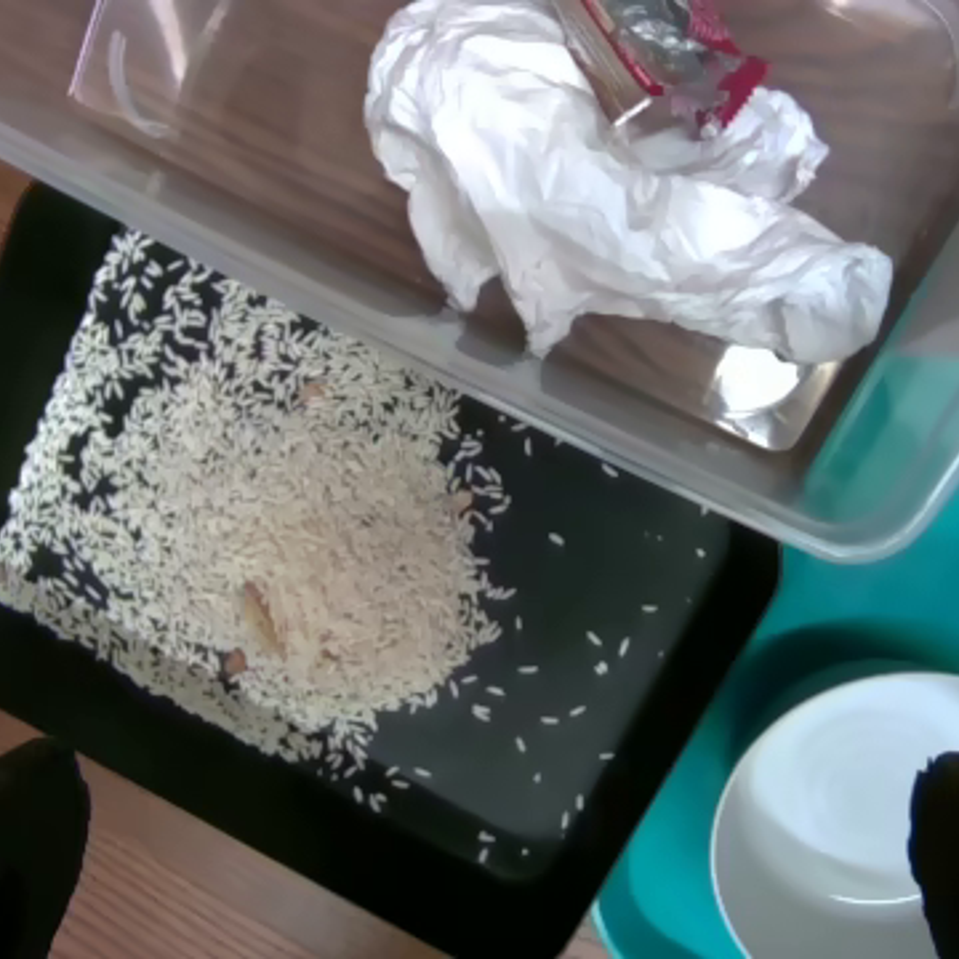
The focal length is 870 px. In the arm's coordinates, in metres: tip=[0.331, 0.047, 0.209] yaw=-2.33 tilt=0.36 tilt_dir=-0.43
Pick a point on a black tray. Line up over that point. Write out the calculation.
Black tray: at (504, 907)
Where the gripper would land: (577, 505)
Error right in the image ≈ -0.024 m
Error up in the image ≈ -0.152 m
Image right, in the arm's axes = (cos(yaw), sin(yaw)) = (cos(-2.33), sin(-2.33)) = (-0.688, -0.725)
Image up, in the arm's axes = (-sin(yaw), cos(yaw)) = (0.725, -0.688)
Move = error right · image right + error up · image up = -0.024 · (-0.688, -0.725) + (-0.152) · (0.725, -0.688) = (-0.094, 0.122) m
Target = tip + move = (0.331, 0.047) + (-0.094, 0.122) = (0.237, 0.169) m
Distance to move = √((-0.094)² + 0.122²) = 0.154 m
Lined up before moving (within 0.02 m)? 0.154 ≥ 0.02, so no
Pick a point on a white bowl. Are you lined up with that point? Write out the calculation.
White bowl: at (816, 893)
Where the gripper would land: (577, 505)
Error right in the image ≈ 0.089 m
Error up in the image ≈ -0.139 m
Image right, in the arm's axes = (cos(yaw), sin(yaw)) = (cos(-2.33), sin(-2.33)) = (-0.688, -0.725)
Image up, in the arm's axes = (-sin(yaw), cos(yaw)) = (0.725, -0.688)
Move = error right · image right + error up · image up = 0.089 · (-0.688, -0.725) + (-0.139) · (0.725, -0.688) = (-0.162, 0.031) m
Target = tip + move = (0.331, 0.047) + (-0.162, 0.031) = (0.169, 0.078) m
Distance to move = √((-0.162)² + 0.031²) = 0.165 m
Lined up (within 0.02 m)? 0.165 ≥ 0.02, so no
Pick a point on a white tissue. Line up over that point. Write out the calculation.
White tissue: at (645, 227)
Where the gripper would land: (577, 505)
Error right in the image ≈ 0.021 m
Error up in the image ≈ 0.087 m
Image right, in the arm's axes = (cos(yaw), sin(yaw)) = (cos(-2.33), sin(-2.33)) = (-0.688, -0.725)
Image up, in the arm's axes = (-sin(yaw), cos(yaw)) = (0.725, -0.688)
Move = error right · image right + error up · image up = 0.021 · (-0.688, -0.725) + 0.087 · (0.725, -0.688) = (0.049, -0.075) m
Target = tip + move = (0.331, 0.047) + (0.049, -0.075) = (0.380, -0.028) m
Distance to move = √(0.049² + (-0.075)²) = 0.090 m
Lined up before moving (within 0.02 m)? 0.090 ≥ 0.02, so no
